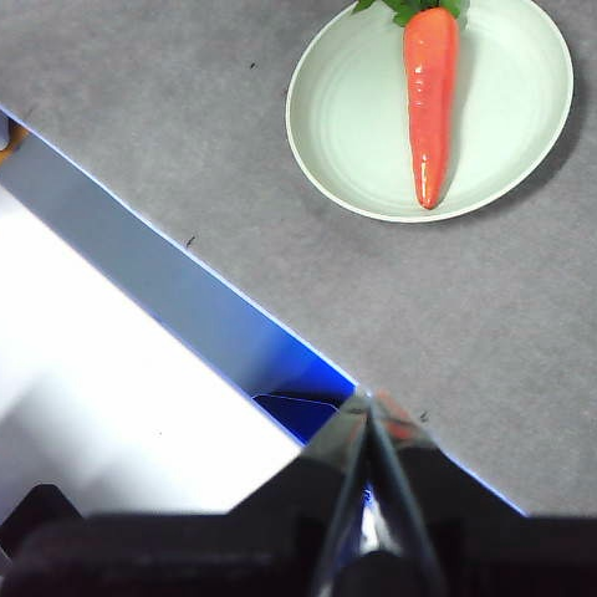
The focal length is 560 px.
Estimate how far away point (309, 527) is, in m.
0.065
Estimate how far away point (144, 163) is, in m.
0.451
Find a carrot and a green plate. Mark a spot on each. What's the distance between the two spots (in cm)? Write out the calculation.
Carrot: at (432, 97), depth: about 37.7 cm
Green plate: at (510, 92), depth: about 39.8 cm
Gap across the image: about 5.9 cm
Depth gap = 39.8 - 37.7 = 2.1 cm
Straight-line distance = sqrt(gap across the image^2 + depth gap^2) = sqrt(5.9^2 + 2.1^2) = 6.3 cm
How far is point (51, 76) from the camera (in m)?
0.502
